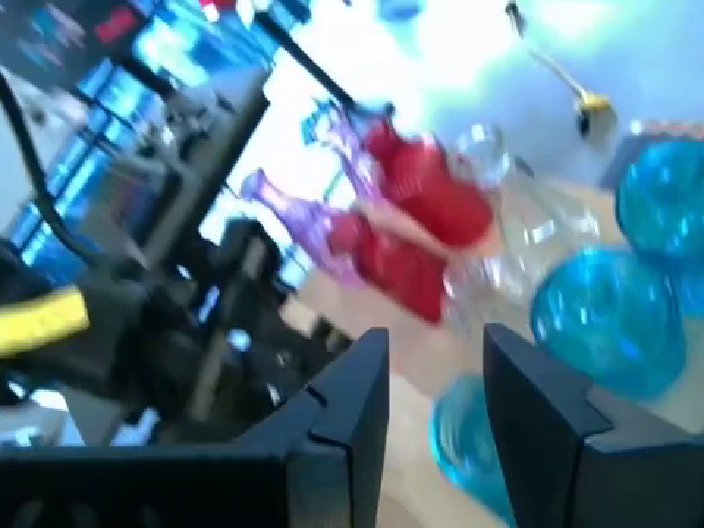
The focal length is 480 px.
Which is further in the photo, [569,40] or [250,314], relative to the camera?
[569,40]

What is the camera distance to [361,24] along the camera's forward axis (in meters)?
3.145

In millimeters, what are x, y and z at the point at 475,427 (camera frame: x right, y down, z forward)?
(53, 69, 197)

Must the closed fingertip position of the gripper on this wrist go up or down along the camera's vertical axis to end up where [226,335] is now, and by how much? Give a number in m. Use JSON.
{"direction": "down", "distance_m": 0.022}

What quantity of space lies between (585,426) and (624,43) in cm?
199.2

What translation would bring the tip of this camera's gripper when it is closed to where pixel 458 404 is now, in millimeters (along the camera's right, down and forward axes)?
(27, 42, 96)

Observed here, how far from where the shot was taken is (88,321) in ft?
0.709

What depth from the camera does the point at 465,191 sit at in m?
0.364

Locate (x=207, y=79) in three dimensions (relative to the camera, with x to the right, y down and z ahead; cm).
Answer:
(-32.2, -41.3, 109.6)

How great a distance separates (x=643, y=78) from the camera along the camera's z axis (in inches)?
59.12

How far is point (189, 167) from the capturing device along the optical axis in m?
0.926

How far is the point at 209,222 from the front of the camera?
3.023ft

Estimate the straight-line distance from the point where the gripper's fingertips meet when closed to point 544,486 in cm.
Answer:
4.2

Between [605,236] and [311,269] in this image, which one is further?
[311,269]

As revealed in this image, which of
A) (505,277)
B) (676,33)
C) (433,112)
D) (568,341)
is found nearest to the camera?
(568,341)

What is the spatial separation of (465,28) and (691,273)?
2431 mm

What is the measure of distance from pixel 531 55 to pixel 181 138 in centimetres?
156.1

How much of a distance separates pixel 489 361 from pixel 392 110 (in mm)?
2470

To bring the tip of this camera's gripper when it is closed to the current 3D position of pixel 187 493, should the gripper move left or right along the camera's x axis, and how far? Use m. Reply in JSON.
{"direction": "left", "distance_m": 0.032}

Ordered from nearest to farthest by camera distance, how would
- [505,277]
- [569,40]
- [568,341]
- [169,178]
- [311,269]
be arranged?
[568,341], [505,277], [311,269], [169,178], [569,40]

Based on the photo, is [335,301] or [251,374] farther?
[335,301]

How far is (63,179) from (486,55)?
2331 millimetres

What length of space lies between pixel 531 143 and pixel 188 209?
1.310 m

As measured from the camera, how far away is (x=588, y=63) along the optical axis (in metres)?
1.689

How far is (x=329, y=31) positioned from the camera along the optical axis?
3453mm

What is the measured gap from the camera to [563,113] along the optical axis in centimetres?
166.8

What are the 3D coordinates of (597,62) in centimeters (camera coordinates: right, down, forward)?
(89.8, -73.7, 166.5)
